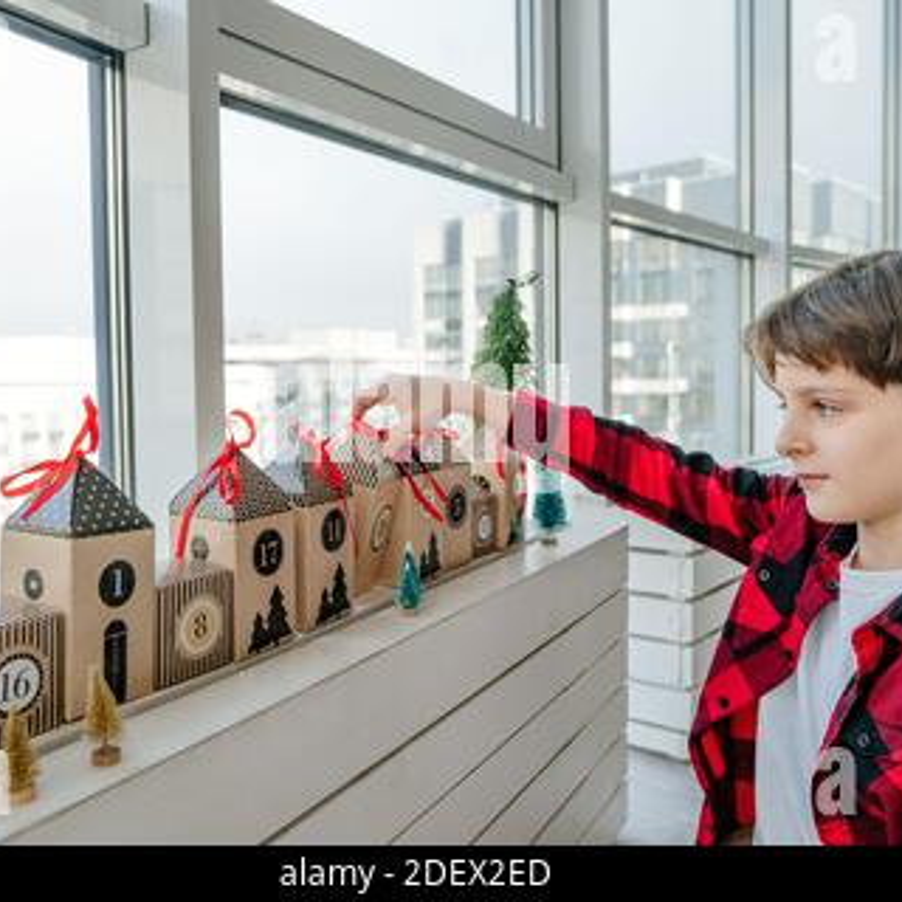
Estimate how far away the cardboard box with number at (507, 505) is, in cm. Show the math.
Edges: (495, 452), (503, 549)
True size ≈ 17.2 cm
Size in pixels = √((503 - 495)² + (549 - 452)²) = 97 px
Focal length ≈ 890 px
Depth = focal length · true size / size in pixels = 890 · 17.2 / 97 = 157.8 cm
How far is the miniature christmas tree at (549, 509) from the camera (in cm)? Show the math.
Edges: (549, 468), (548, 544)
True size ≈ 14.8 cm
Size in pixels = √((549 - 548)² + (544 - 468)²) = 76 px
Depth = focal length · true size / size in pixels = 890 · 14.8 / 76 = 173.3 cm
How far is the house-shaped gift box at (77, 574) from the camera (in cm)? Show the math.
Edges: (82, 462), (80, 717)
True size ≈ 24.0 cm
Size in pixels = √((82 - 80)² + (717 - 462)²) = 255 px
Depth = focal length · true size / size in pixels = 890 · 24.0 / 255 = 83.8 cm
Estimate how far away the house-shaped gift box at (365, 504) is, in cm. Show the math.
Edges: (349, 430), (373, 591)
True size ≈ 22.6 cm
Size in pixels = √((373 - 349)² + (591 - 430)²) = 163 px
Depth = focal length · true size / size in pixels = 890 · 22.6 / 163 = 123.4 cm
